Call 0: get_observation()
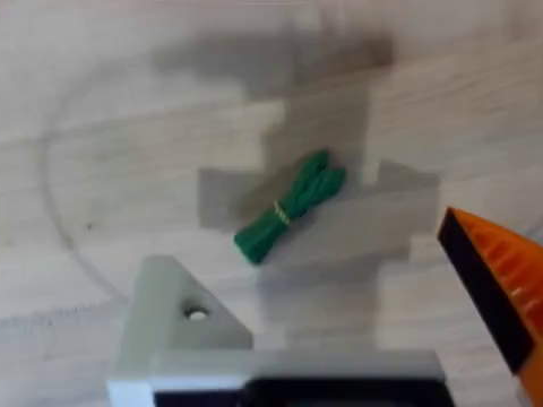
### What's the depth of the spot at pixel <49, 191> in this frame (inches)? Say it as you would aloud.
Twelve inches

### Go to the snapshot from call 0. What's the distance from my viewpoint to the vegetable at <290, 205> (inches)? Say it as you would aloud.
Twelve inches

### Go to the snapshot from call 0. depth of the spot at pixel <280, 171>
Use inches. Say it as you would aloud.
Twelve inches

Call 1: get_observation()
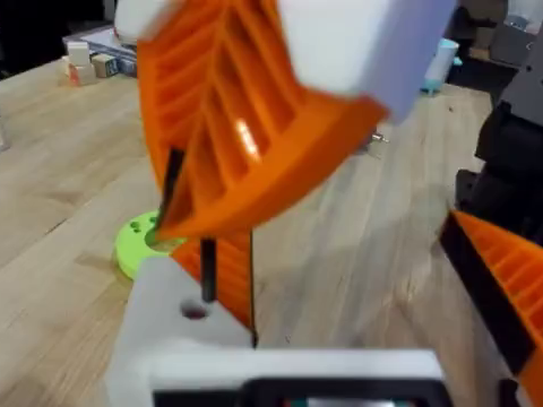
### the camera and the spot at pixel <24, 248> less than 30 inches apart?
Yes

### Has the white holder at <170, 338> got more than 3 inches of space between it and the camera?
Yes

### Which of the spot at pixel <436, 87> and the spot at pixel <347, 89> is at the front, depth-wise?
The spot at pixel <347, 89>

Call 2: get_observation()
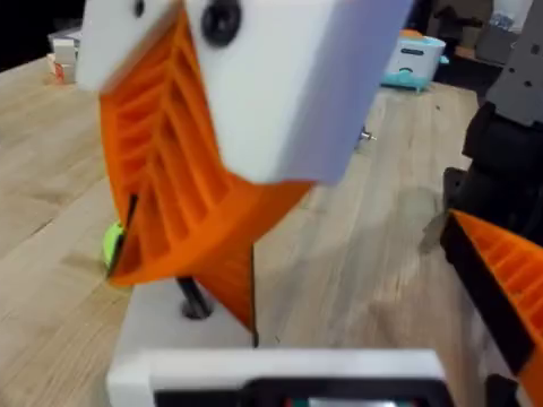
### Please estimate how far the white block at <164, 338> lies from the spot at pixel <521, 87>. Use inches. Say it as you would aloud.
Sixteen inches

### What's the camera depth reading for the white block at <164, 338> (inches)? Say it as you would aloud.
Five inches

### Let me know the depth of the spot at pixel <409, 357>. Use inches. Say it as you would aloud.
Four inches

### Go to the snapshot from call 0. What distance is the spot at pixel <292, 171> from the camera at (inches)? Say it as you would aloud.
Twelve inches

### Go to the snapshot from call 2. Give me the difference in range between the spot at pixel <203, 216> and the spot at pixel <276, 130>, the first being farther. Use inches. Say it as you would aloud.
One inch

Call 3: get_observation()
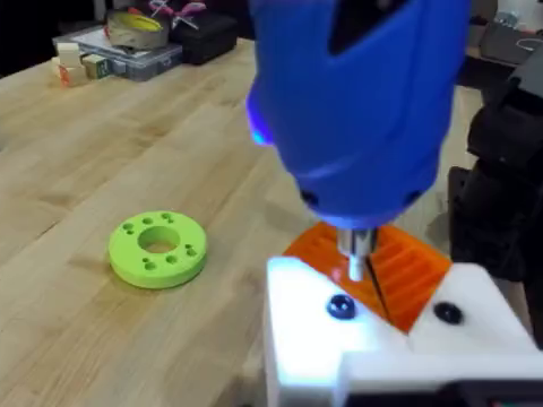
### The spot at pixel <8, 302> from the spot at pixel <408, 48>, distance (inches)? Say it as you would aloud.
Fourteen inches

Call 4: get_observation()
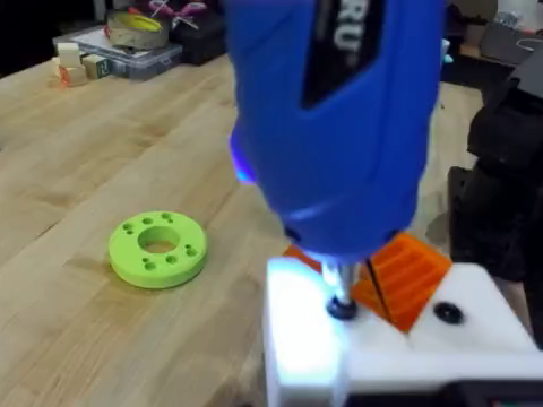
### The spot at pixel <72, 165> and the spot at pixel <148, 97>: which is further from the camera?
The spot at pixel <148, 97>

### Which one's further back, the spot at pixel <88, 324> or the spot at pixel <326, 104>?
The spot at pixel <88, 324>

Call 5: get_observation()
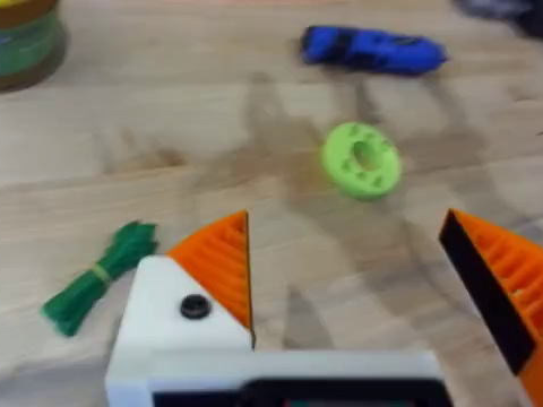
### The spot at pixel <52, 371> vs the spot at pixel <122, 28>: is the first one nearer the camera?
Yes

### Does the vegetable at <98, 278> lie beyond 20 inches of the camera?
No

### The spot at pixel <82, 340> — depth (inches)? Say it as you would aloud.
Eleven inches

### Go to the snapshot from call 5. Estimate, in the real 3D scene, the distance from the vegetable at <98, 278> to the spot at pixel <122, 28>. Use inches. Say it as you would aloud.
Ten inches

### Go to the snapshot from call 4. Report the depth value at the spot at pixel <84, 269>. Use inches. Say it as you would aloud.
Fourteen inches

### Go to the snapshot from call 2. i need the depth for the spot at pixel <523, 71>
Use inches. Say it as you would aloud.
Fifteen inches

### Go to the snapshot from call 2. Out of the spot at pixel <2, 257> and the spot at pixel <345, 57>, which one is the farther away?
The spot at pixel <2, 257>

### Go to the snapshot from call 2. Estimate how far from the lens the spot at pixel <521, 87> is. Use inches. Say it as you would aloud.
Fifteen inches

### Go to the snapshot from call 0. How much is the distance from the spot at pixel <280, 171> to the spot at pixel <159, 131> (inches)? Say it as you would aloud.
Four inches

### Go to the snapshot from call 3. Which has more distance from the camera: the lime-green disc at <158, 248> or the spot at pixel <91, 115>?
The spot at pixel <91, 115>

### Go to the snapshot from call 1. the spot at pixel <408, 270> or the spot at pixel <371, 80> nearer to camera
The spot at pixel <371, 80>

